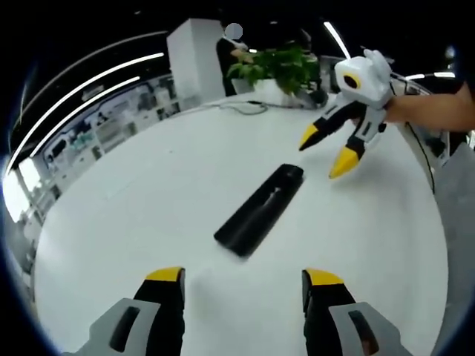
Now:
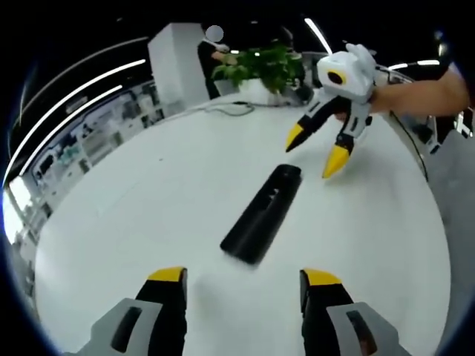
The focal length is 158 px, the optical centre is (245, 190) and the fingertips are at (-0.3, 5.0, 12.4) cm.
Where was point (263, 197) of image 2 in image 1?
[263, 194]
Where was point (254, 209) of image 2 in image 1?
[253, 204]
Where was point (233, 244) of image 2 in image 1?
[227, 236]
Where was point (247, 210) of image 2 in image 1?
[245, 204]
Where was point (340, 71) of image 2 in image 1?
[355, 75]
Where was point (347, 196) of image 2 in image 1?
[353, 200]
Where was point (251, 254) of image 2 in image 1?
[245, 248]
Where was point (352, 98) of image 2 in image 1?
[368, 103]
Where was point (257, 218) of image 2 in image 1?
[254, 213]
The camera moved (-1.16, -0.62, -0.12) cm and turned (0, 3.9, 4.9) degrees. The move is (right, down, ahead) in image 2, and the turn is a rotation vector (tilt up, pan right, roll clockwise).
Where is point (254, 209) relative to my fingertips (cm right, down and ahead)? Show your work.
Match in image 1: (253, 204)
Lens distortion: small
Corrected for the turn = (253, 204) rotated by (0, -3.9, -4.9) degrees = (243, 204)
Shift in x = 243 - 254 = -11 px
Pixels from centre = 243 - 245 = -2 px
Depth = (focal length * move right - pixels from centre * move ahead) / shift = (158 * (-1.16) - (-2) * (-0.12)) / (-11) = (-183.28 - 0.24) / (-11) = -183.52 / (-11) = 16.7 cm
Right of the camera = (x - centre x) * depth / focal length = (254 - 245) * 16.7 / 158 = 1.0 cm
Down from the camera = (y - centre y) * depth / focal length = (209 - 190) * 16.7 / 158 = 2.0 cm
From the fingertips = (right, down, depth) - fingertips = (1.0, 2.0, 16.7) - (-0.3, 5.0, 12.4) = (1.3, -3.0, 4.3) cm
Between the fingers? no
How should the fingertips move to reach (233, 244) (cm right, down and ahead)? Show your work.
Match in image 1: (227, 236)
Lens distortion: small
Corrected for the turn = (227, 236) rotated by (0, -3.9, -4.9) degrees = (220, 238)
Shift in x = 220 - 233 = -13 px
Pixels from centre = 220 - 245 = -25 px
Depth = (focal length * move right - pixels from centre * move ahead) / shift = (158 * (-1.16) - (-25) * (-0.12)) / (-13) = (-183.28 - 3) / (-13) = -186.28 / (-13) = 14.3 cm
Right of the camera: about -1.2 cm
Down from the camera: about 5.1 cm
From the fingertips = (right, down, depth) - fingertips = (-1.2, 5.1, 14.3) - (-0.3, 5.0, 12.4) = (-0.9, 0.1, 1.9) cm
Between the fingers? no
